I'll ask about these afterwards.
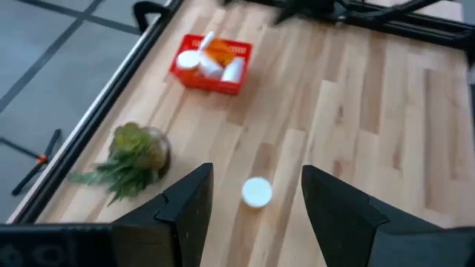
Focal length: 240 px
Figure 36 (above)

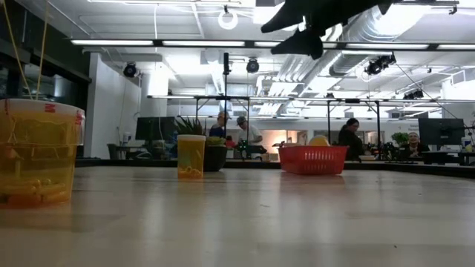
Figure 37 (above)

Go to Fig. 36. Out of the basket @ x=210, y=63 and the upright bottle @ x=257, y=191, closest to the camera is the upright bottle.
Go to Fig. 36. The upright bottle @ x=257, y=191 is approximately 5 cm in width.
